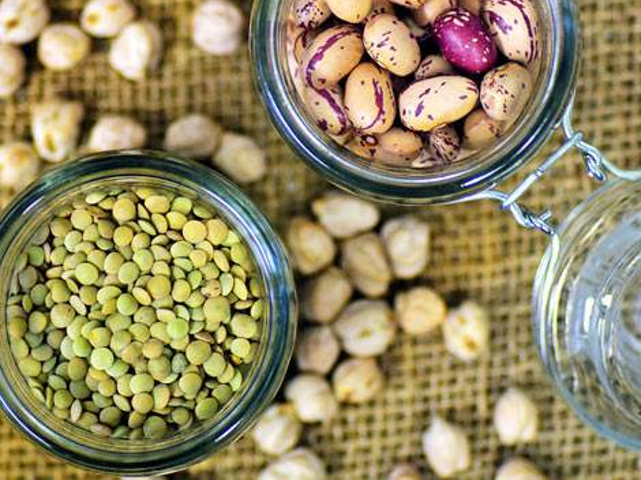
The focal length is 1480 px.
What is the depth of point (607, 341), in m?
0.30
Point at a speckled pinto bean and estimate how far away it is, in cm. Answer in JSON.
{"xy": [437, 101], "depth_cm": 27.6}
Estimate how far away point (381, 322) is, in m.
0.33
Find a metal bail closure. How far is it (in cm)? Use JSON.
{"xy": [570, 143], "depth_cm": 28.4}
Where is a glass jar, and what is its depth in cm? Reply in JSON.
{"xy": [3, 274], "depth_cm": 29.4}
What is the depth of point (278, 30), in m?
0.28
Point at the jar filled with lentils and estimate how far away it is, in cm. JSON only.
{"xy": [134, 312], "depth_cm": 29.5}
